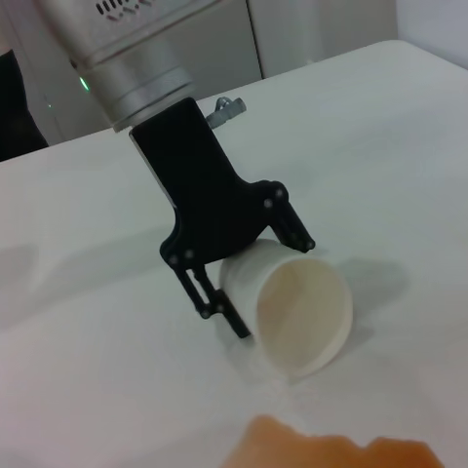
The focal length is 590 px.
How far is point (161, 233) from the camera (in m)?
0.535
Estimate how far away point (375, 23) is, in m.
0.938
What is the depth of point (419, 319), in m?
0.400
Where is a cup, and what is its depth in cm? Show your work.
Pixel: (301, 317)
Opposite edges: (256, 240), (331, 360)
Size in the image = √((331 - 256)² + (360 - 240)²) = 142 px
Real size ≈ 9.2 cm
Depth = focal length × real size / size in the image = 590 × 9.2 / 142 = 38.2 cm
